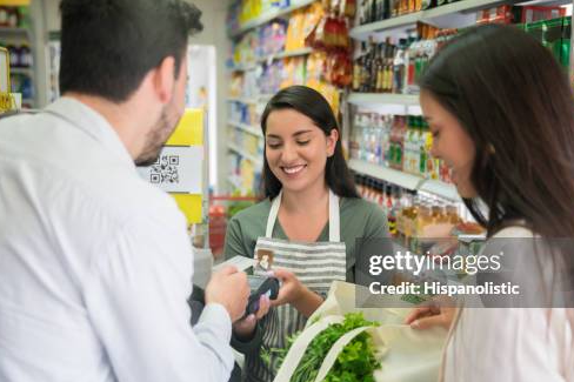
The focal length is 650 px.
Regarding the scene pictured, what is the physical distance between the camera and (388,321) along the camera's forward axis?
1479mm

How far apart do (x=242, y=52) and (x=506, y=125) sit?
28.4ft

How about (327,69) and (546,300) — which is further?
(327,69)

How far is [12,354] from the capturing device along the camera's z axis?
102cm

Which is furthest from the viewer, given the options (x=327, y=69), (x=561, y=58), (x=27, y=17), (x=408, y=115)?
(x=27, y=17)

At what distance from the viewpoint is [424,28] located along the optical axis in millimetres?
3563

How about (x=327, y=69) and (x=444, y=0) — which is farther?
(x=327, y=69)

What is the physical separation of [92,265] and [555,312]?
723mm

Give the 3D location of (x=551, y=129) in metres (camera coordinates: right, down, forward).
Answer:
(0.42, -0.10, 1.04)

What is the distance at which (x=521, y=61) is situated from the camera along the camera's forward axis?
1057mm

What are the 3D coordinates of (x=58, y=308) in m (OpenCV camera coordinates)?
(-0.36, 0.18, 1.02)

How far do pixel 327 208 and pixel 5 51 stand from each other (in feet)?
4.36

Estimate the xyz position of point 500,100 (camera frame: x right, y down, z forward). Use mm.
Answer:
(344, -146, 1042)

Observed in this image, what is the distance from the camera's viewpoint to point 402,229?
363 centimetres

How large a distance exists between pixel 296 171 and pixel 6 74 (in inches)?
45.0

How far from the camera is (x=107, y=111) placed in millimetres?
1139

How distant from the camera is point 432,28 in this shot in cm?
352

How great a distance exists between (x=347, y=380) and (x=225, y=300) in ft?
0.99

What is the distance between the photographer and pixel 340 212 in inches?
94.1

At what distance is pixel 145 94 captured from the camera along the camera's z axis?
45.6 inches

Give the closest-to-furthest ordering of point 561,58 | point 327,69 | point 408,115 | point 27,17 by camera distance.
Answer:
point 561,58 → point 408,115 → point 327,69 → point 27,17

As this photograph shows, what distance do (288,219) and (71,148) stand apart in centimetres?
138

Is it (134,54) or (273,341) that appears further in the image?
(273,341)
